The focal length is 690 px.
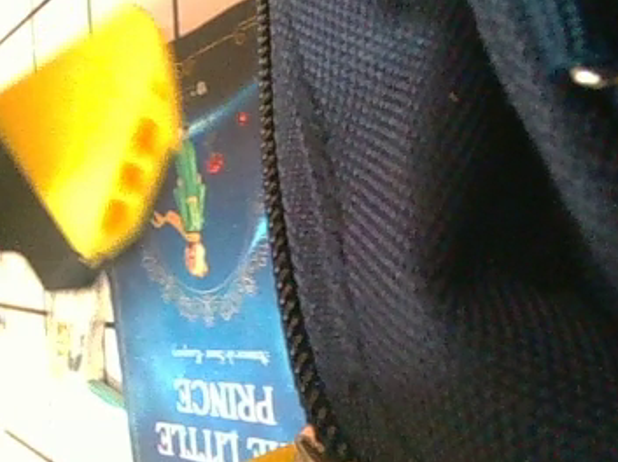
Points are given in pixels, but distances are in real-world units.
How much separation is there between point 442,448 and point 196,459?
0.232 m

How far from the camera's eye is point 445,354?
0.064 m

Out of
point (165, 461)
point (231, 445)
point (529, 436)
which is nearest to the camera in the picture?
point (529, 436)

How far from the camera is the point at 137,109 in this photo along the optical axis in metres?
0.176

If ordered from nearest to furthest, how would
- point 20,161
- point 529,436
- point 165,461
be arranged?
point 529,436 < point 20,161 < point 165,461

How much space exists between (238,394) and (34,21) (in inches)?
12.94

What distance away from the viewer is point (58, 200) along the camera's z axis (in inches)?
7.32

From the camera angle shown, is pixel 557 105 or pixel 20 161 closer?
pixel 557 105

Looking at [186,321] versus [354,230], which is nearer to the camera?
[354,230]

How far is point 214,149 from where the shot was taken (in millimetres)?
258

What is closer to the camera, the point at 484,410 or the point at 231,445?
the point at 484,410

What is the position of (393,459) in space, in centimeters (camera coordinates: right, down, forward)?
(0.9, 2.3, 7.0)

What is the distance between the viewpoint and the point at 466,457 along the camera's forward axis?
62 mm

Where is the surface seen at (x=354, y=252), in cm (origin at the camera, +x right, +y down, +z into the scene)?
(0.5, 0.2, 7.2)

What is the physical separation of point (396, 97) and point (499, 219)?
0.016 metres

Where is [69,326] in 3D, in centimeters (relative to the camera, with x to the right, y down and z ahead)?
(-13.0, 5.2, 37.7)

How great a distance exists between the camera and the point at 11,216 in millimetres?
193

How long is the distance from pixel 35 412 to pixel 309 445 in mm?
464

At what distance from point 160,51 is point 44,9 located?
31.4 centimetres

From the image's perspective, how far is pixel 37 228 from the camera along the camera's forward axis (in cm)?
18.9

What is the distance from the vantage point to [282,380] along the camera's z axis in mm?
234

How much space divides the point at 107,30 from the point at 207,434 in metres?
0.161

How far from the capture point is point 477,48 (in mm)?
68
